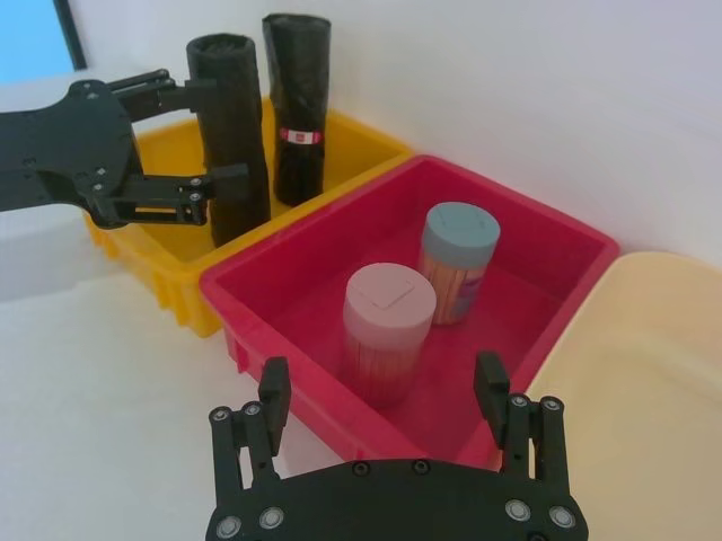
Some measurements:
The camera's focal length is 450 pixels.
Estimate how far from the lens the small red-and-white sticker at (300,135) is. approx. 36.9 cm
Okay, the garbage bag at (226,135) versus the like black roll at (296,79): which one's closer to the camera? the garbage bag
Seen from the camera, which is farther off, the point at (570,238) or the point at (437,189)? the point at (437,189)
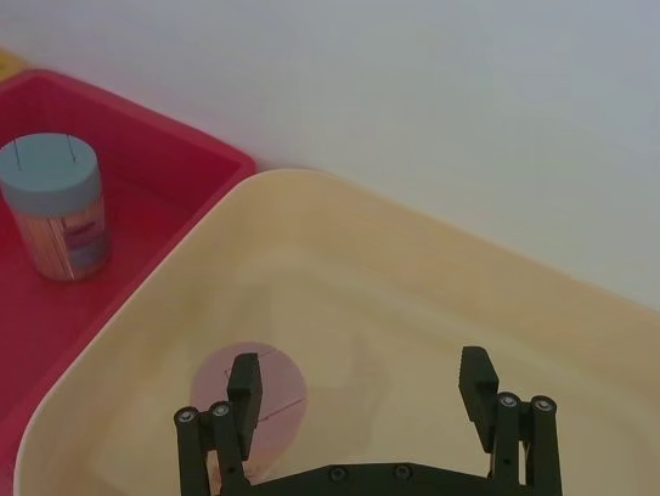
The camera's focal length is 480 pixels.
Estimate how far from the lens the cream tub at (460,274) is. approx. 32.0 cm
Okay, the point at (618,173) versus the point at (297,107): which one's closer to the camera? the point at (618,173)
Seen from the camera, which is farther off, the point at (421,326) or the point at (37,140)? the point at (421,326)
